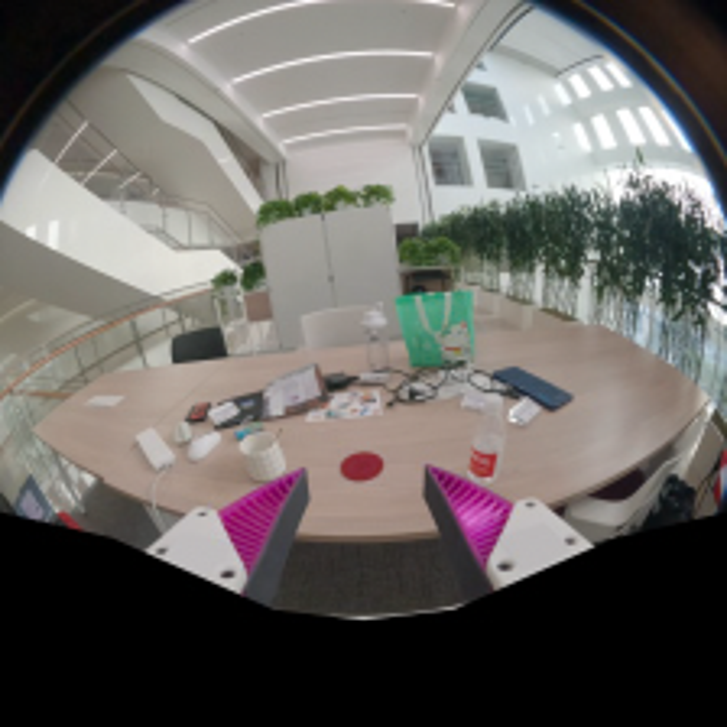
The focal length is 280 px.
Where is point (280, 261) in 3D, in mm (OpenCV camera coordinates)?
(-935, -1113, 2905)

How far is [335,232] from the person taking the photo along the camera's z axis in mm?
2792

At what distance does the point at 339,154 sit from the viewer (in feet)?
19.605

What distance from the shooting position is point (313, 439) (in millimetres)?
664

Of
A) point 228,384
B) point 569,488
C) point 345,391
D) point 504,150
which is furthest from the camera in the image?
point 504,150

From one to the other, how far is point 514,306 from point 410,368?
257.2 centimetres

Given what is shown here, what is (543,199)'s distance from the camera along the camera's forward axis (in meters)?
2.183

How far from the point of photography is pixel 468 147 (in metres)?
5.134

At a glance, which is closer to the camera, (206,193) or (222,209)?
(206,193)

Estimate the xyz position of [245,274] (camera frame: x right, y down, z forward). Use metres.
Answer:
(-1.473, -1.074, 3.141)

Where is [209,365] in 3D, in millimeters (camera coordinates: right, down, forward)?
(-800, 16, 1300)

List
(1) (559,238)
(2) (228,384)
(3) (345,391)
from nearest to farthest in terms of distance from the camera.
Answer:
1. (3) (345,391)
2. (2) (228,384)
3. (1) (559,238)

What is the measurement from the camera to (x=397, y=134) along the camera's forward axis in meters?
5.734

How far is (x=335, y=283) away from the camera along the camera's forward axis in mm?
2985

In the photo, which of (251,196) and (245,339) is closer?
(245,339)

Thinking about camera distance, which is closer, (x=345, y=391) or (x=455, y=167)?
(x=345, y=391)

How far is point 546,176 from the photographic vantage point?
12.363 feet

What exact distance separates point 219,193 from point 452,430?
19.672ft

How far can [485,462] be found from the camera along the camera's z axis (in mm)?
431

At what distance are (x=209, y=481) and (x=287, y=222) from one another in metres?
2.899

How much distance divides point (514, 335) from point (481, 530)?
1301 millimetres

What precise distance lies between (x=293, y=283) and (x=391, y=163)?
17.991ft

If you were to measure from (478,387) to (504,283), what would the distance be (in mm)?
3573
